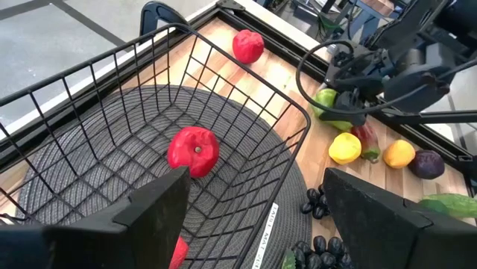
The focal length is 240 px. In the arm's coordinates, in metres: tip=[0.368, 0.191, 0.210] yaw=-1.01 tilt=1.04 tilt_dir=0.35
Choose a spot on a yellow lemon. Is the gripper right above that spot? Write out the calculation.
Yellow lemon: at (344, 146)
Where the gripper would land: (185, 264)
Gap right in the image ≈ 0.254 m
Gap up in the image ≈ 0.201 m
Image right, in the arm's axes = (cos(yaw), sin(yaw)) = (cos(-1.01), sin(-1.01)) = (0.532, -0.847)
Image up, in the arm's axes = (-sin(yaw), cos(yaw)) = (0.847, 0.532)
Move = gap right × image right + gap up × image up = 0.254 × (0.532, -0.847) + 0.201 × (0.847, 0.532) = (0.305, -0.108) m
Goal = tip + move = (0.368, 0.191) + (0.305, -0.108) = (0.673, 0.083) m
Length of the move = √(0.305² + (-0.108)²) = 0.324 m
Lined up (within 0.02 m)? 0.324 ≥ 0.02, so no
